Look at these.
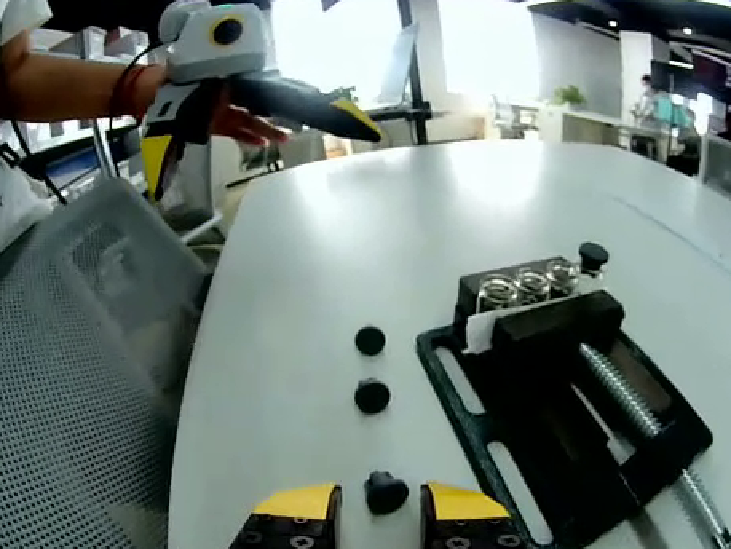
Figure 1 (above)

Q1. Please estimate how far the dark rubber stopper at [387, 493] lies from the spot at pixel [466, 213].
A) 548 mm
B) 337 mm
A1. B

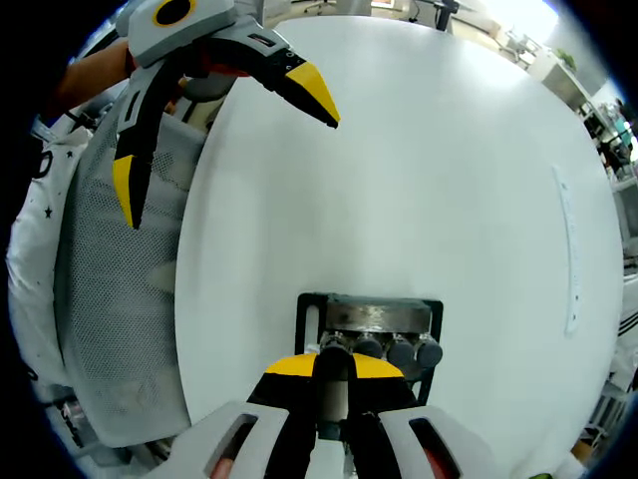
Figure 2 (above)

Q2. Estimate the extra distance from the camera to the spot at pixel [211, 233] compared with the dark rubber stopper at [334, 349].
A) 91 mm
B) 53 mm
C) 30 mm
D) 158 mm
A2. A

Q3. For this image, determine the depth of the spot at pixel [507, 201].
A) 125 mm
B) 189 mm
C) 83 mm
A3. B

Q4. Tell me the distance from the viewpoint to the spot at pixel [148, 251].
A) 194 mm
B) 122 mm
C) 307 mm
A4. A

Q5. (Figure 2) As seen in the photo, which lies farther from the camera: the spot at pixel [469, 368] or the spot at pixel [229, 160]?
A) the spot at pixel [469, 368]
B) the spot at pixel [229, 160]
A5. B

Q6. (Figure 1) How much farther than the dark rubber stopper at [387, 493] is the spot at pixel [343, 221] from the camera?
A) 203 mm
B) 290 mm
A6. B

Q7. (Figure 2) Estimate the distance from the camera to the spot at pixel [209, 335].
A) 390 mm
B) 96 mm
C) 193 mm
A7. C

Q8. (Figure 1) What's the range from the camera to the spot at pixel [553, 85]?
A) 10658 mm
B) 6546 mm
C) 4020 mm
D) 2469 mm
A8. C

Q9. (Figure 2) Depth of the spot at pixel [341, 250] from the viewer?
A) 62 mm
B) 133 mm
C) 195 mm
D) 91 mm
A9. C

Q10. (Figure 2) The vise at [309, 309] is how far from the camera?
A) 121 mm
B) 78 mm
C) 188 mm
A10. C

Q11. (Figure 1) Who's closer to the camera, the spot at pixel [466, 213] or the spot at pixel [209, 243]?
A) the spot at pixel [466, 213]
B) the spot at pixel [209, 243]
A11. A

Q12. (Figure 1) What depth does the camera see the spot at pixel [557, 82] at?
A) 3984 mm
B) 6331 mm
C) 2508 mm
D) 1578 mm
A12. A

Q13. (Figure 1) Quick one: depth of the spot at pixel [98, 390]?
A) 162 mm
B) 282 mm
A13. A

